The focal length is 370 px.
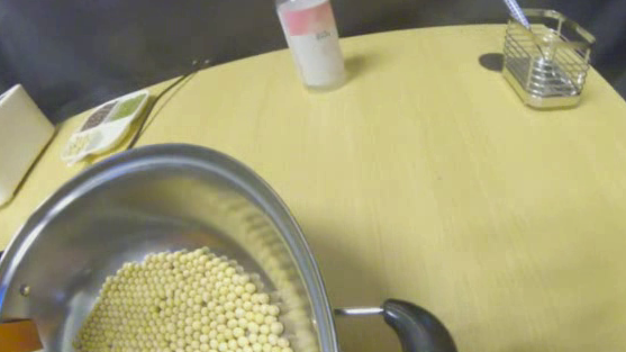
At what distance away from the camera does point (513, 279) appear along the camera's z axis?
0.735ft

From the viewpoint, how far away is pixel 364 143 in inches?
14.56

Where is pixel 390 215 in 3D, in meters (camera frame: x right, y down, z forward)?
(0.065, 0.037, 0.297)

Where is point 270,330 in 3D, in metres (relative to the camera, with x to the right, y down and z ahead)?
(-0.026, 0.093, 0.180)

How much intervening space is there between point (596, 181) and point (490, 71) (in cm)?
22.6

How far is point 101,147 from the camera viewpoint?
1.600 feet

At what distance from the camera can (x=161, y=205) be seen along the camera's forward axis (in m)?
0.219

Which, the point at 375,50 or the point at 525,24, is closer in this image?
the point at 525,24

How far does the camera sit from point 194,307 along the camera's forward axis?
0.665ft

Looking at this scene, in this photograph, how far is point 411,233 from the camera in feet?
0.915

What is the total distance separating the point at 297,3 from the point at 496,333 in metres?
0.410

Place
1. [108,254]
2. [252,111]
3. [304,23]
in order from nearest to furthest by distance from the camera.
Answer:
[108,254]
[304,23]
[252,111]

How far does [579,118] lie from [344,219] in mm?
289

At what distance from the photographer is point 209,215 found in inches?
8.18

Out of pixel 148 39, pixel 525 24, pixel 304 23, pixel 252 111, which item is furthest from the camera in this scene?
pixel 148 39

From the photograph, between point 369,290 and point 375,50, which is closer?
point 369,290

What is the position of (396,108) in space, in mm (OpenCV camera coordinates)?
(92, -88, 400)

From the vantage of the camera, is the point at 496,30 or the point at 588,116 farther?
the point at 496,30

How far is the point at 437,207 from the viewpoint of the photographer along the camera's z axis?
0.290 meters

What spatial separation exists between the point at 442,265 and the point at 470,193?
0.268 ft

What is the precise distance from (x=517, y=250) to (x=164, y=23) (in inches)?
26.00

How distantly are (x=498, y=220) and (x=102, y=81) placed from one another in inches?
30.57

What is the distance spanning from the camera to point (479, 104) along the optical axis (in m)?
0.373
